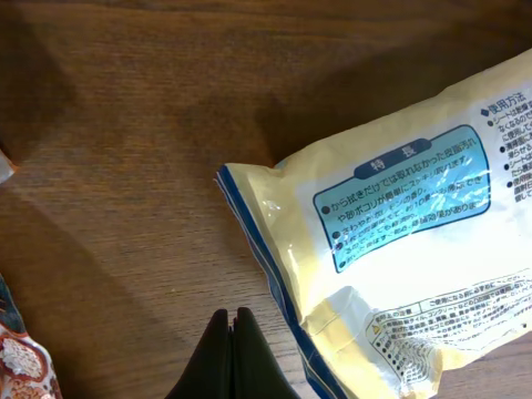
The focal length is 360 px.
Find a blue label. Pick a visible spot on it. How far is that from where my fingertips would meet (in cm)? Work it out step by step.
Where the fingertips would meet: at (232, 327), depth: about 9.5 cm
Blue label: at (418, 188), depth: about 11.6 cm
Forward = object depth - fingertip depth = 11.6 - 9.5 = 2.1 cm
Right of the fingertips: about 6.0 cm
Down from the fingertips: about -3.7 cm
Straight-line distance = sqrt(forward^2 + right^2 + down^2) = sqrt(2.1^2 + 6.0^2 + (-3.7)^2) = 7.4 cm
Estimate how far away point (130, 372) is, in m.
0.16
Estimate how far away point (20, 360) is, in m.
0.12
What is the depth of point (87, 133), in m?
0.12
